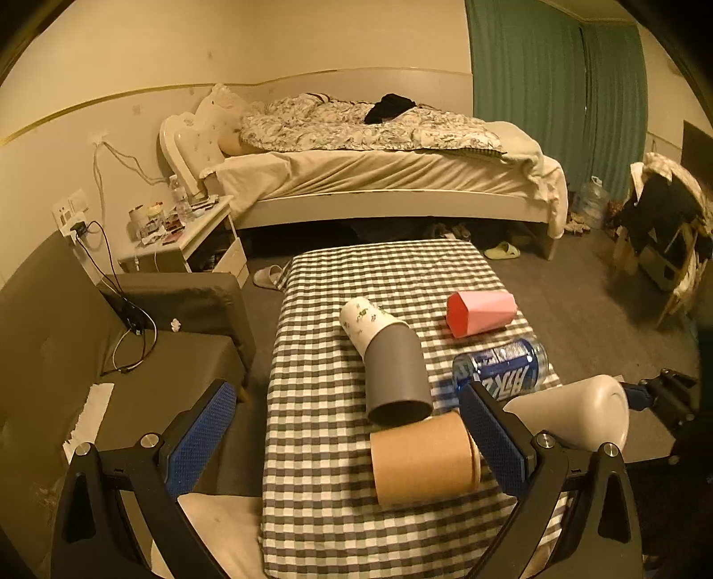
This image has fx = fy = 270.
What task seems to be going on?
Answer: Handling cups on a table
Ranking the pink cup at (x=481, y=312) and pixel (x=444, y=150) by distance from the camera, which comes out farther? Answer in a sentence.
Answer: Comparing how far the pink cup at (x=481, y=312) and pixel (x=444, y=150) are from the camera, the farther is pixel (x=444, y=150).
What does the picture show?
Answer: A robot gripper reaches over a checkered surface with cups and a blue-labelled container on it, in a bedroom.
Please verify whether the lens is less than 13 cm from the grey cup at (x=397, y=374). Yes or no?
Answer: No.
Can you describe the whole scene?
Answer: Several cups and a blue-labelled container lie on a black-and-white checked cloth in front of two dark gripper jaws. A sofa and a cluttered bedside table are on the left. Behind them is a bed with patterned bedding, and green curtains hang at the back right.
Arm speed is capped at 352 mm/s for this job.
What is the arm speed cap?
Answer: 352 mm/s
